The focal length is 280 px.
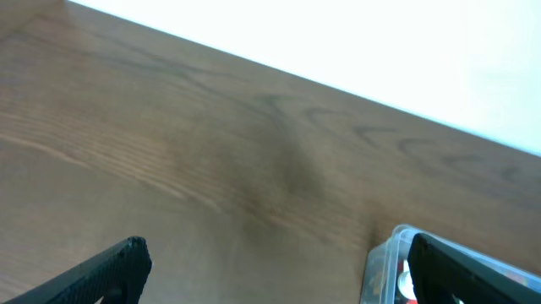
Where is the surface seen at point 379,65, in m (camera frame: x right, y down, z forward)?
(0.216, -0.177, 0.552)

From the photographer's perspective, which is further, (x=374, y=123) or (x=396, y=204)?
(x=374, y=123)

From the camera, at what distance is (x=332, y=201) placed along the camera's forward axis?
0.474 metres

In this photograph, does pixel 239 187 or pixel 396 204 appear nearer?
pixel 239 187

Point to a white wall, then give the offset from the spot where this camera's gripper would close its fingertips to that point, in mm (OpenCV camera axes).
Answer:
(381,42), offset (206, -241, 418)

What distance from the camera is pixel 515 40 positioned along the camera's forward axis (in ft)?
1.487

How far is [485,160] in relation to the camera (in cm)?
58.5

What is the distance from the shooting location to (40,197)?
0.395m

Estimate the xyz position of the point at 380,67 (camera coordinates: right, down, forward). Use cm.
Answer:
(21.9, -17.2, 55.5)

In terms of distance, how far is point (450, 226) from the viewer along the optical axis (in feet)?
1.602

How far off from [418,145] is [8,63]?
2.664 feet

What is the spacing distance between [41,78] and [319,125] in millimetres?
528

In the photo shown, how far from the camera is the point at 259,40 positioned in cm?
57.8

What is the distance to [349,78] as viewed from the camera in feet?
1.953

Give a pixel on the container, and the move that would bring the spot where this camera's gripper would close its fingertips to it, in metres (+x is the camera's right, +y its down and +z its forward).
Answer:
(381, 252), offset (0.156, 0.109, 0.293)

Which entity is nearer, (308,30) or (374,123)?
(308,30)

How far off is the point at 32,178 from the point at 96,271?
461 millimetres

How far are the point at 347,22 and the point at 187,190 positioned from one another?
0.410m

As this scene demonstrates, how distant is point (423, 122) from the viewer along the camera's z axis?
2.012 feet
